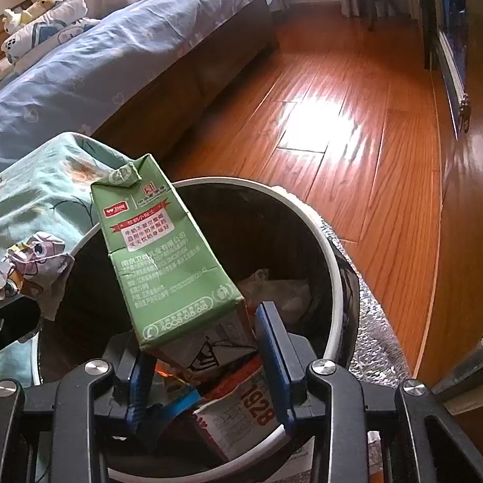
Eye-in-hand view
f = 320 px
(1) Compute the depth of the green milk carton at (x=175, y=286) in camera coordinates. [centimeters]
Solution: ~9.3 cm
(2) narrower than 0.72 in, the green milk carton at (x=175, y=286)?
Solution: no
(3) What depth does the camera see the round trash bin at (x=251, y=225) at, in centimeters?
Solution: ~22.9 cm
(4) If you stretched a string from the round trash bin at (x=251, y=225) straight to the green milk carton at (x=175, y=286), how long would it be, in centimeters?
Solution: ~14.4 cm
